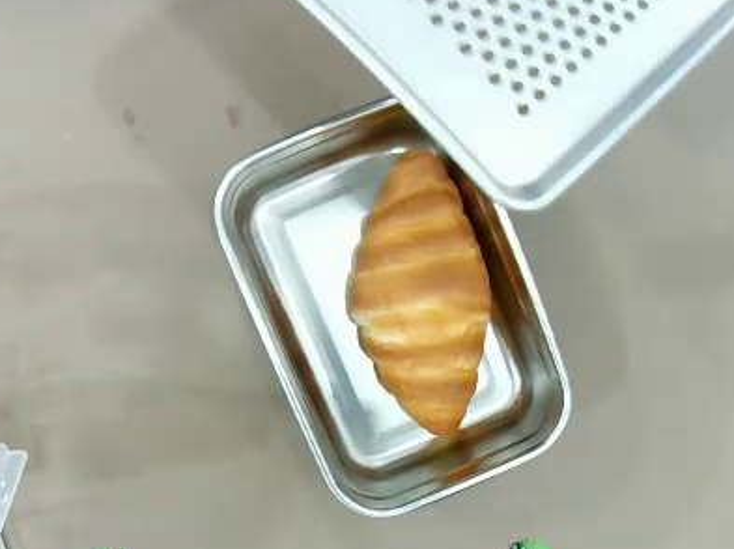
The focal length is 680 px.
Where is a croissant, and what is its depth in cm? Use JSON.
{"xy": [417, 282], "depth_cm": 31.8}
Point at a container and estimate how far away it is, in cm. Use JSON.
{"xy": [292, 208], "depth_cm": 35.6}
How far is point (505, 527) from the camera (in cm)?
37.8
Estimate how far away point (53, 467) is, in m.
0.38
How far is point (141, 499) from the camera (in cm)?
38.1
